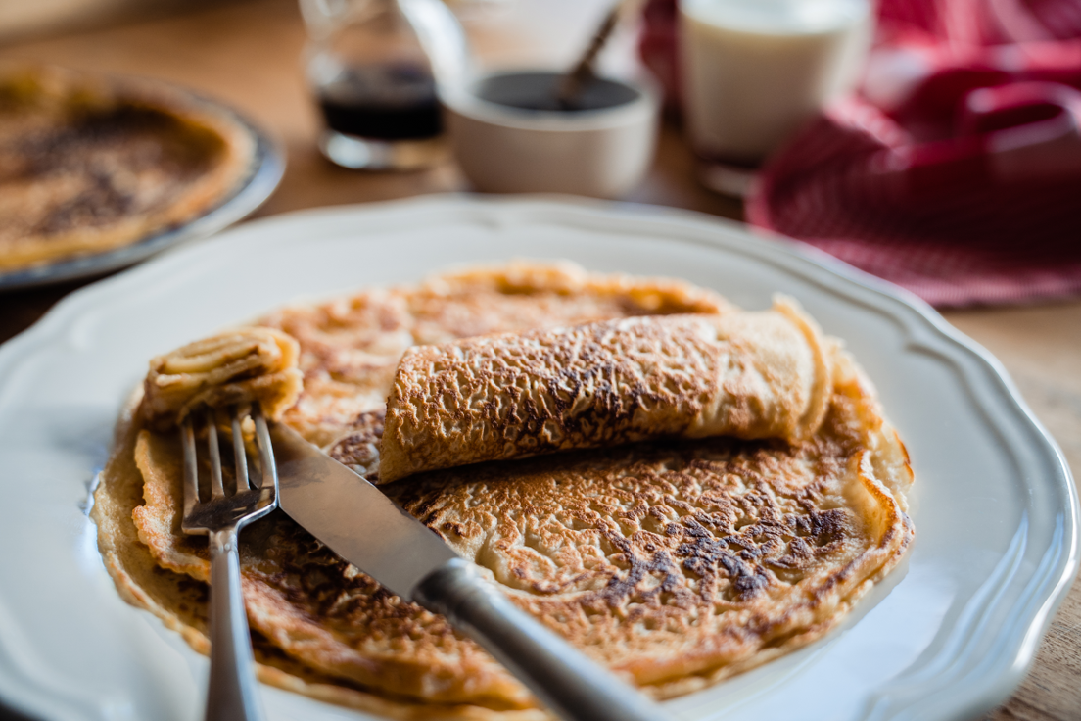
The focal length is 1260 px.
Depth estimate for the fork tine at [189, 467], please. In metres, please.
0.337 m.
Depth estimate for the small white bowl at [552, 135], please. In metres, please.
0.495 m.
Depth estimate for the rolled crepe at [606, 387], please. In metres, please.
0.347 m.
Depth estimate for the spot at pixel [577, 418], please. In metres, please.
0.343 m.
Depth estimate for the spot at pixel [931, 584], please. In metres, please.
0.312 m.
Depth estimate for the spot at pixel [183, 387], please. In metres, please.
0.345 m.
